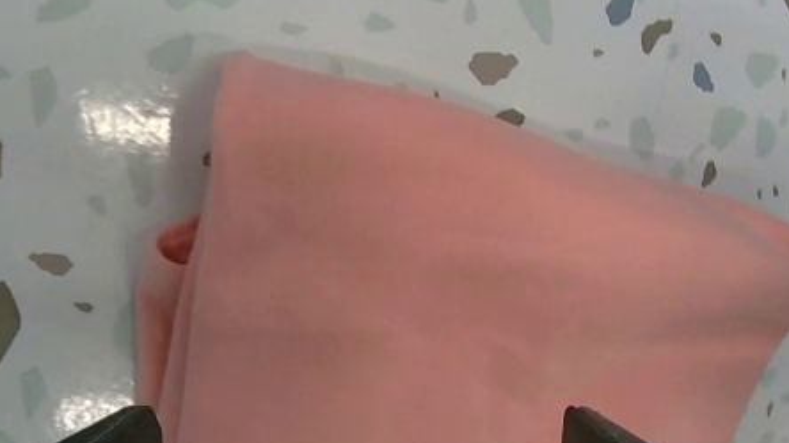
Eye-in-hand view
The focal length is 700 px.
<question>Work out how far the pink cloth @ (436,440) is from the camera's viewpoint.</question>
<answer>24.6 cm.</answer>
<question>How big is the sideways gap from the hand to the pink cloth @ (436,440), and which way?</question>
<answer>Right by 2.3 cm.</answer>
